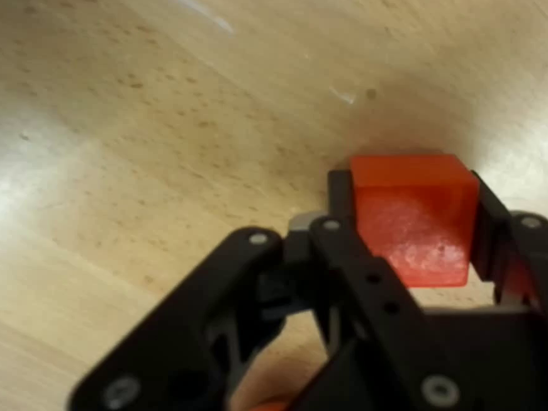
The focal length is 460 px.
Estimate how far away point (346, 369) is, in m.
0.080
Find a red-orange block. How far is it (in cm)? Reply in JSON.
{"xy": [414, 189], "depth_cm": 13.7}
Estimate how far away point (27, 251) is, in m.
0.167
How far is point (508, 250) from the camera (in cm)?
12.1
